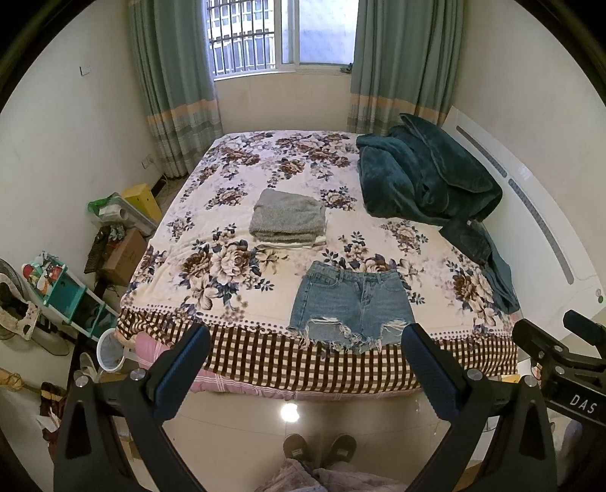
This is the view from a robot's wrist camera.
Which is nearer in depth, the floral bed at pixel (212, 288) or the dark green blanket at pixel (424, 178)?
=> the floral bed
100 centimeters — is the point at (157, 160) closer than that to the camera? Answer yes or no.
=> no
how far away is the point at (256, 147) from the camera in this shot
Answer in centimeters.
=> 159 centimeters
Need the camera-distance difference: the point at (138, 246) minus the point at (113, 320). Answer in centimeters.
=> 37 centimeters
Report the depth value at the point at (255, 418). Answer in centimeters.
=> 97 centimeters
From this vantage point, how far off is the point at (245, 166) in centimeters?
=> 143 centimeters
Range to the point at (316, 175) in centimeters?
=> 136 centimeters
